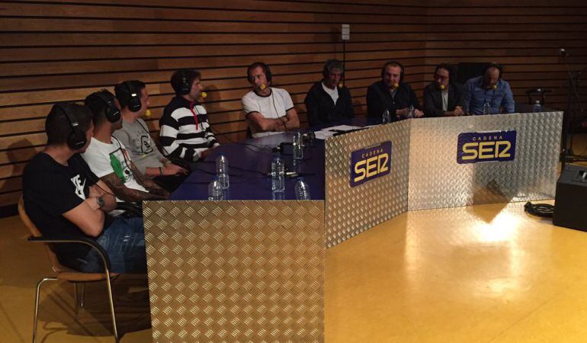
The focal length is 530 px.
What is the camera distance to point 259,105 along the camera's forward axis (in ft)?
17.5

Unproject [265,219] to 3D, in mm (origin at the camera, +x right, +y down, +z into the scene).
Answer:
(-134, 233, 2553)

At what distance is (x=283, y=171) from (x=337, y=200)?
920mm

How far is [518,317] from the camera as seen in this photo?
3111mm

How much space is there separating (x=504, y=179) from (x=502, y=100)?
4.75ft

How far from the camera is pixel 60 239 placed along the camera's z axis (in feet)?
8.33

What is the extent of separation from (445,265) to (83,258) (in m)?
2.46

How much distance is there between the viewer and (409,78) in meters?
9.02

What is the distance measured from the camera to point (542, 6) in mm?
8969

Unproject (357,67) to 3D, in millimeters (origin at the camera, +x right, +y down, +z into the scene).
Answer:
(985, -1611, 8227)

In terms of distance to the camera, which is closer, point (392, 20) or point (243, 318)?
point (243, 318)

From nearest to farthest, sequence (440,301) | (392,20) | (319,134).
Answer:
(440,301)
(319,134)
(392,20)

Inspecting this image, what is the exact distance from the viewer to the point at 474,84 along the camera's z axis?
6203 millimetres

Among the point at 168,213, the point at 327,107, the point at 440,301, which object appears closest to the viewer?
the point at 168,213

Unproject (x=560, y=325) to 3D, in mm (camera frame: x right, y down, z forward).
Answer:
(1520, 874, 3023)

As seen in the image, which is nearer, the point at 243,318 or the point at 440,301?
the point at 243,318

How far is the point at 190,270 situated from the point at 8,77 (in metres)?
3.48

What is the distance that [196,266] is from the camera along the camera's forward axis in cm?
257

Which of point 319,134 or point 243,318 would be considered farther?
point 319,134

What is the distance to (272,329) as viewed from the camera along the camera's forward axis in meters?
2.67

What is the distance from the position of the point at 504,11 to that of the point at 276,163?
7323 millimetres

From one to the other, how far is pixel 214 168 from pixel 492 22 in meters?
7.21

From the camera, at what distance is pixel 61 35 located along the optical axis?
17.0 ft
